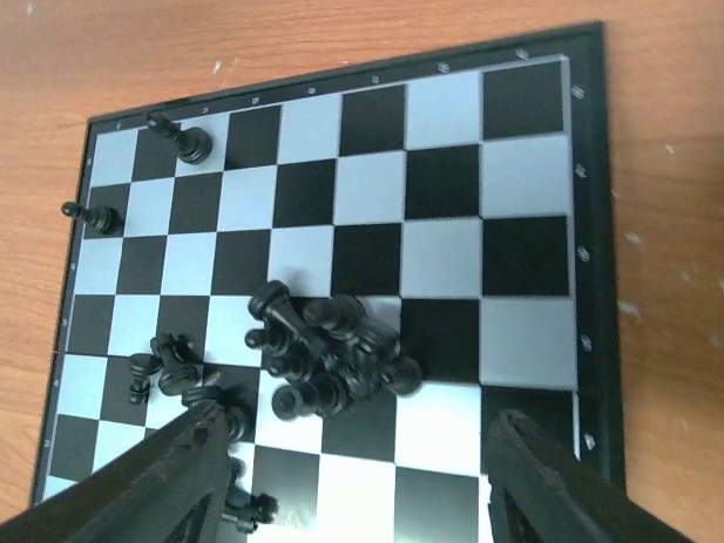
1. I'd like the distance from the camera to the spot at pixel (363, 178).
20.1 centimetres.
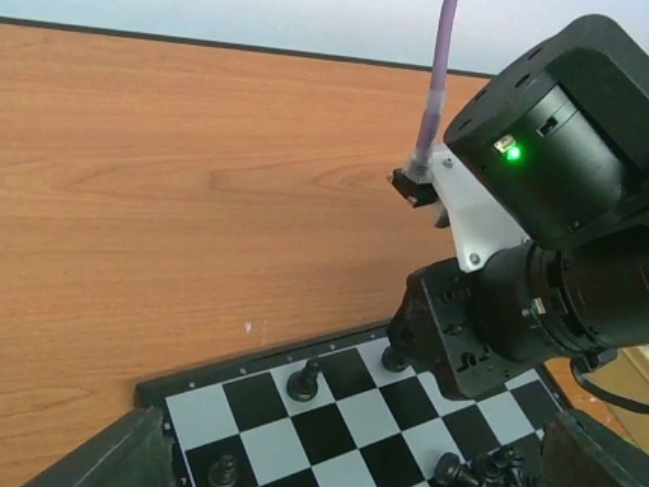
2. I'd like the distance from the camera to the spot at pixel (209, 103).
54.9 centimetres.
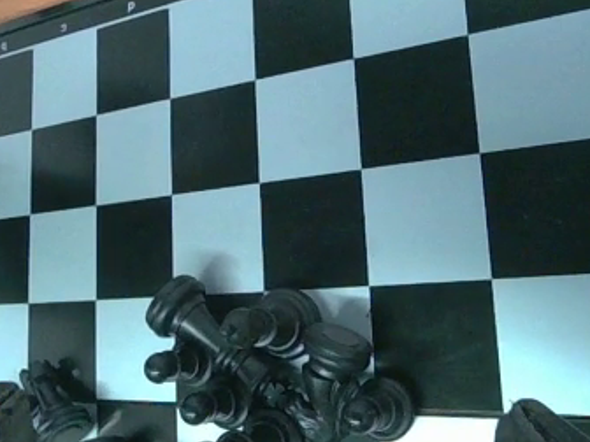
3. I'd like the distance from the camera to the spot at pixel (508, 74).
17.3 centimetres.
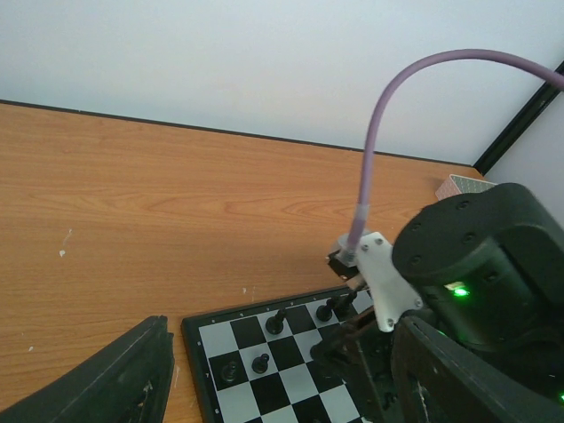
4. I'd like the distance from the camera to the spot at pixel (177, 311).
37.1 centimetres.
